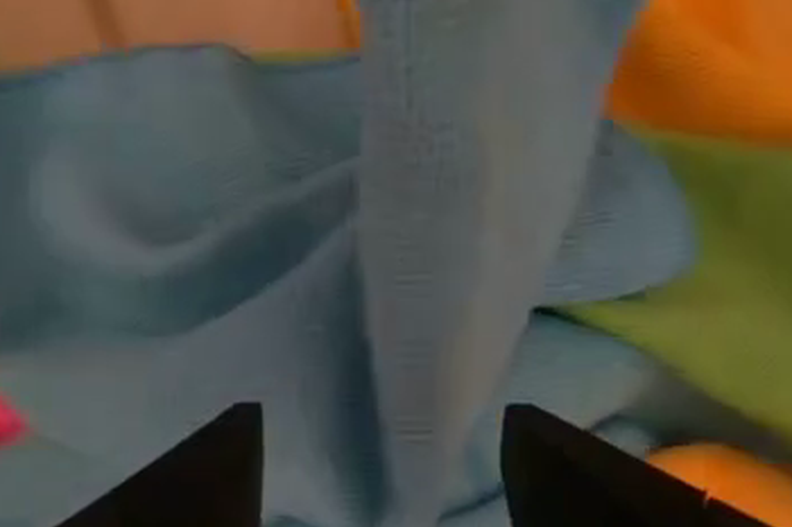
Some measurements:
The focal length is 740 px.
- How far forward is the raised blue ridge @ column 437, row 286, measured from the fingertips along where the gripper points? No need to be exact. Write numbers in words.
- One centimetre.
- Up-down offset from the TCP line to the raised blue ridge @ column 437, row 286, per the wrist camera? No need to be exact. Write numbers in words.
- Up two centimetres.
